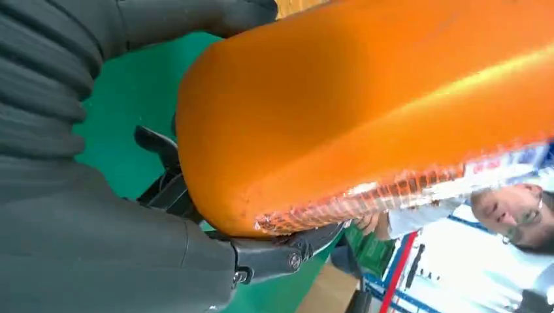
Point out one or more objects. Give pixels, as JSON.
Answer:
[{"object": "held bottle", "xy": [366, 98]}]

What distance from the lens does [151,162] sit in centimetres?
27.9

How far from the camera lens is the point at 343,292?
78.8 centimetres
